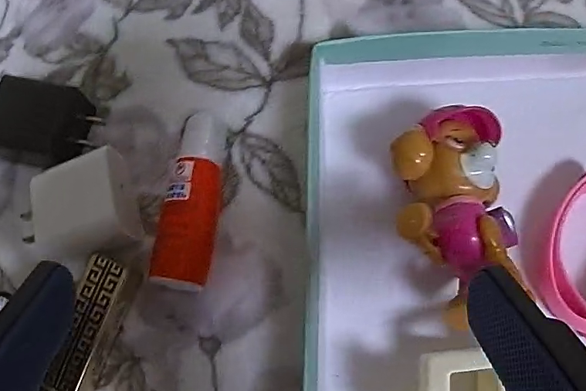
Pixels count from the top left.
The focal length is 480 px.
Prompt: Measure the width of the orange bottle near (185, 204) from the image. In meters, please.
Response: 0.024 meters

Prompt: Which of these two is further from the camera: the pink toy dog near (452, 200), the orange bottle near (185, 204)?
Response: The orange bottle

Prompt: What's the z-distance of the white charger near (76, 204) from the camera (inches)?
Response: 7.3 inches

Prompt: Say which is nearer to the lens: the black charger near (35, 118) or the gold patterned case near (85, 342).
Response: The gold patterned case

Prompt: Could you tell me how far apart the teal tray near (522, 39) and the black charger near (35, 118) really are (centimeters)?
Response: 22.6 centimeters

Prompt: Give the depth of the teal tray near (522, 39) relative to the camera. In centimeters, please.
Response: 18.0 centimeters

